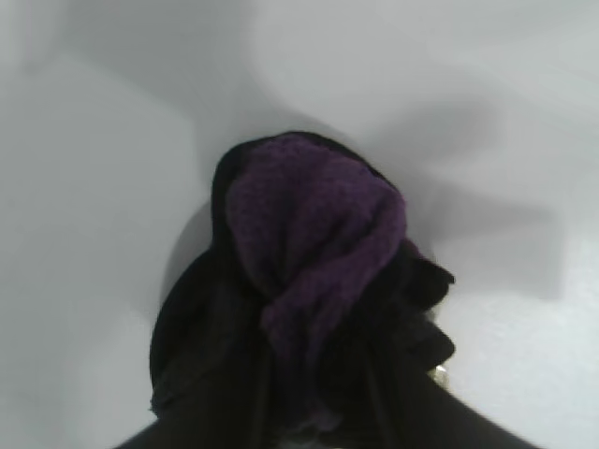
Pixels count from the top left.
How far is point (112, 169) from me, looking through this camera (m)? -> 0.133
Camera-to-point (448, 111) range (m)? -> 0.114
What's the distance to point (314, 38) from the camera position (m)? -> 0.117
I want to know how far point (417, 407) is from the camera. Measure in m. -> 0.073
